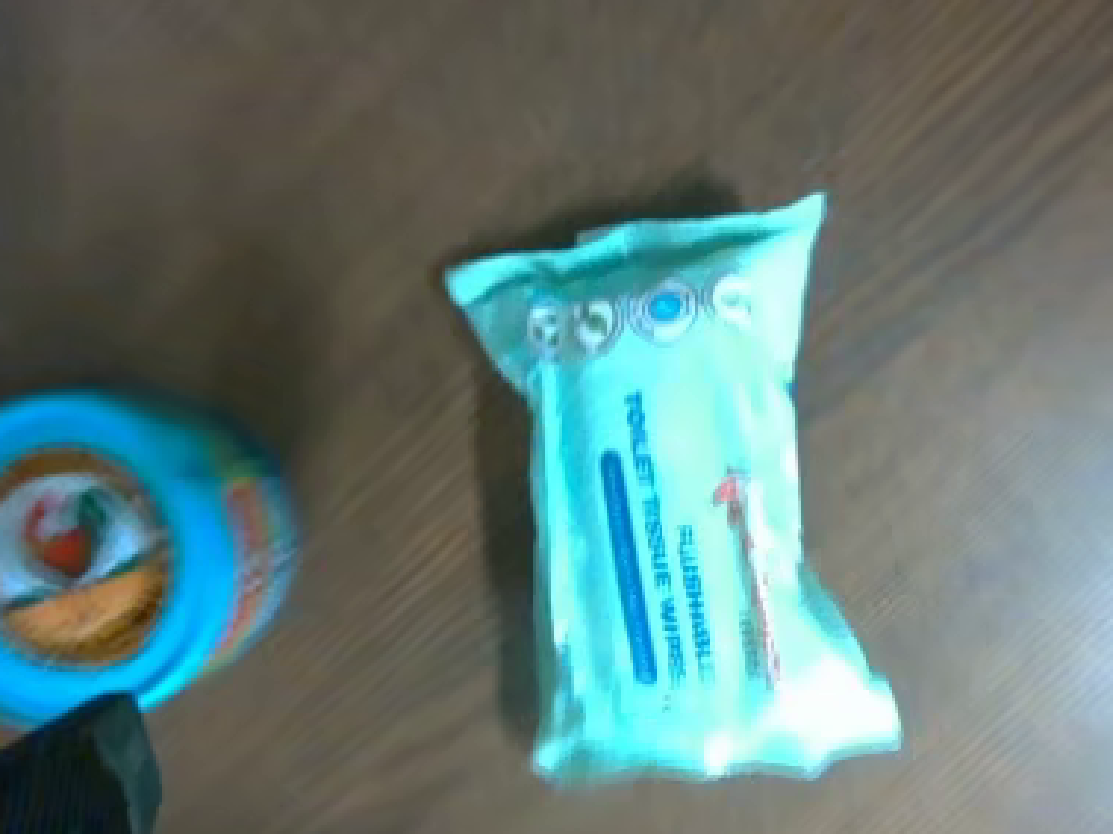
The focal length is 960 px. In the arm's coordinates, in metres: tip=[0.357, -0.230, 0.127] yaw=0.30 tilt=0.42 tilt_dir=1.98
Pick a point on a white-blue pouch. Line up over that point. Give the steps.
White-blue pouch: at (705, 679)
Spot straight below the gripper: (675, 557)
Gap right in the picture: about 0.006 m
Gap up in the picture: about -0.026 m
Picture right, in the arm's axes = (cos(yaw), sin(yaw)) = (cos(0.30), sin(0.30)) = (0.955, 0.296)
Picture up, in the arm's axes = (-sin(yaw), cos(yaw)) = (-0.296, 0.955)
Move = gap right * picture right + gap up * picture up = 0.006 * (0.955, 0.296) + (-0.026) * (-0.296, 0.955) = (0.013, -0.023) m
Target = tip + move = (0.357, -0.230) + (0.013, -0.023) = (0.370, -0.253) m
Length of the move = sqrt(0.013^2 + (-0.023)^2) = 0.026 m
Lined up to begin with (within 0.02 m)? 0.026 >= 0.02, so no
